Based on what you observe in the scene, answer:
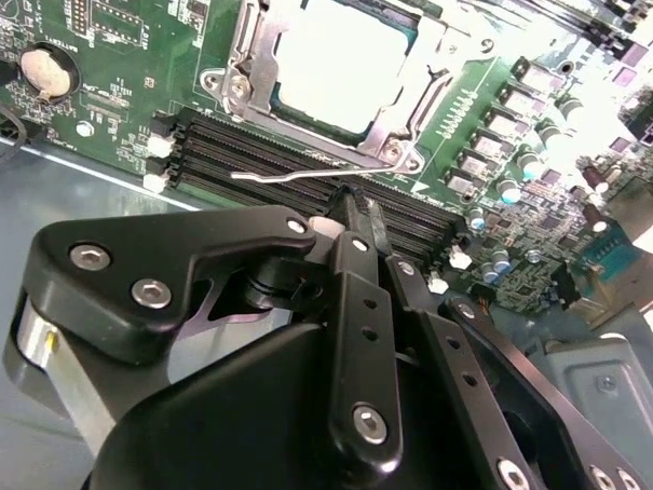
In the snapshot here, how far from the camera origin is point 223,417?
0.208 feet

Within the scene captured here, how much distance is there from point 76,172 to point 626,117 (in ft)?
0.807

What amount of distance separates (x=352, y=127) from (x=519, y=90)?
0.066 metres

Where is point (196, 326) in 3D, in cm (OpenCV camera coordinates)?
(-3.0, 1.9, 10.0)

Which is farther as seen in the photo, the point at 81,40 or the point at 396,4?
the point at 81,40

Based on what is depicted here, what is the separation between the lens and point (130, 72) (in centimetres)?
18.0

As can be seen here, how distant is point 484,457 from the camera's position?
6.8 centimetres

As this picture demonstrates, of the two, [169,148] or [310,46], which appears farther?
[169,148]

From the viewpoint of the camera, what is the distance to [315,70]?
164 millimetres

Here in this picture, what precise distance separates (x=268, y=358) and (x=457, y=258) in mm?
149

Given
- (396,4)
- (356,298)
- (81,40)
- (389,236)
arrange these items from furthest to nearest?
(389,236)
(81,40)
(396,4)
(356,298)

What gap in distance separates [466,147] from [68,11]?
0.172 metres

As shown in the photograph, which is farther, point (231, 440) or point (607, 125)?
point (607, 125)

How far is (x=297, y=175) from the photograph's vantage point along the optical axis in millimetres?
201

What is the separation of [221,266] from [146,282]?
0.023m

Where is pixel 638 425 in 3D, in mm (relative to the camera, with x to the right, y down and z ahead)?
(120, 70, 164)

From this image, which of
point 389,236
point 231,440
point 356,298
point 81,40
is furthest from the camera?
point 389,236

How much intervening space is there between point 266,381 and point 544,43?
0.158 metres

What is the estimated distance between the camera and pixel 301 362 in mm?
80

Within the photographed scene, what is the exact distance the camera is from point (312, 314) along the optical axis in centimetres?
10.7

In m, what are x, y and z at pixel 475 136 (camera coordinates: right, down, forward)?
(0.064, -0.046, 0.182)

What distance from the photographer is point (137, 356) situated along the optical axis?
0.232 ft

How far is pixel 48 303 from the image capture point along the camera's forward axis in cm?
7.0
